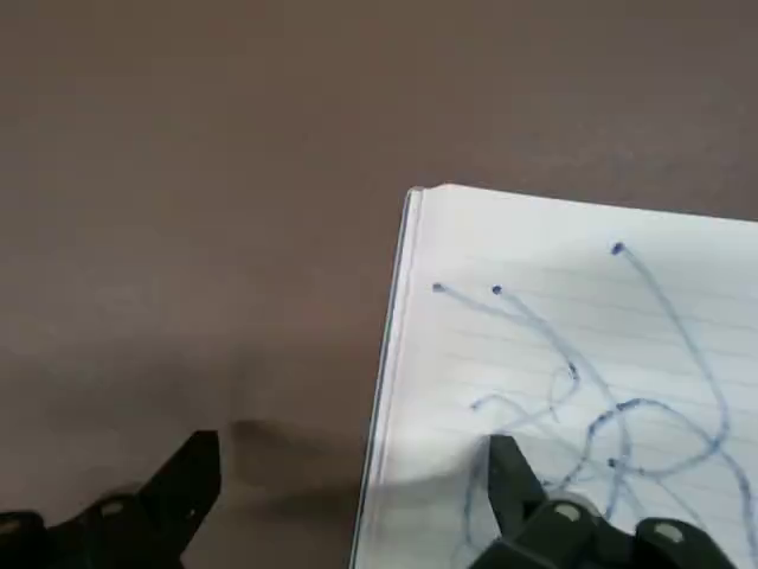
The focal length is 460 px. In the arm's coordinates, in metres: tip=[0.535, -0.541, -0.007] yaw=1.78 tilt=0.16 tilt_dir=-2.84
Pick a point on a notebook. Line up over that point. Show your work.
Notebook: at (585, 331)
Spot straight below the gripper: (356, 440)
Offset right in the image: about 0.073 m
Offset up in the image: about 0.038 m
Image right, in the arm's axes = (cos(yaw), sin(yaw)) = (cos(1.78), sin(1.78)) = (-0.208, 0.978)
Image up, in the arm's axes = (-sin(yaw), cos(yaw)) = (-0.978, -0.208)
Move = offset right * image right + offset up * image up = 0.073 * (-0.208, 0.978) + 0.038 * (-0.978, -0.208) = (-0.052, 0.063) m
Target = tip + move = (0.535, -0.541) + (-0.052, 0.063) = (0.483, -0.478) m
Distance to move = sqrt((-0.052)^2 + 0.063^2) = 0.082 m
Already lined up (within 0.02 m)? 0.082 >= 0.02, so no
